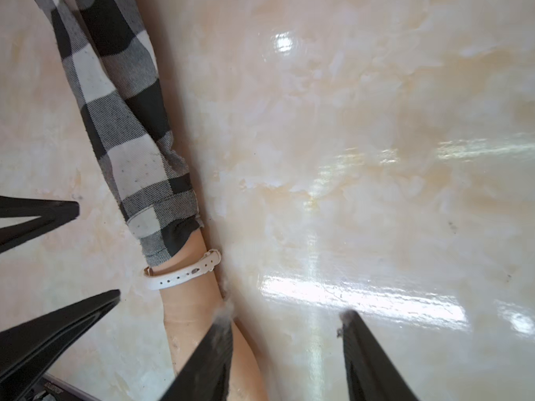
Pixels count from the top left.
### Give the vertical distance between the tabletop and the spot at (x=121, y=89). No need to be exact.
Relative to the tabletop, the height of the spot at (x=121, y=89) is 0.04 m.

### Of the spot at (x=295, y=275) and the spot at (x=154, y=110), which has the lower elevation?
Of the spot at (x=295, y=275) and the spot at (x=154, y=110), the spot at (x=295, y=275) is lower.

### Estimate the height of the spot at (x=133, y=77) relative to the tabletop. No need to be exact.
The spot at (x=133, y=77) is 0.03 m above the tabletop.

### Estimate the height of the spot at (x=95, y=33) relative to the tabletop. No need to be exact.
The spot at (x=95, y=33) is 0.04 m above the tabletop.

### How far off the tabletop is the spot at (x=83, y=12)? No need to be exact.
Measured up from the tabletop, the spot at (x=83, y=12) is at 0.05 m.

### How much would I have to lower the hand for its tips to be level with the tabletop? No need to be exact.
To bring its tips level with the tabletop, the hand must descend 0.10 m.

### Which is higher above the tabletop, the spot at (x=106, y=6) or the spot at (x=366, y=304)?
The one that's higher is the spot at (x=106, y=6).

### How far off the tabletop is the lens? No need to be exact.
The lens's height over the tabletop is 0.18 m.

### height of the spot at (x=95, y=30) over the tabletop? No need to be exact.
The spot at (x=95, y=30) is 0.04 m above the tabletop.

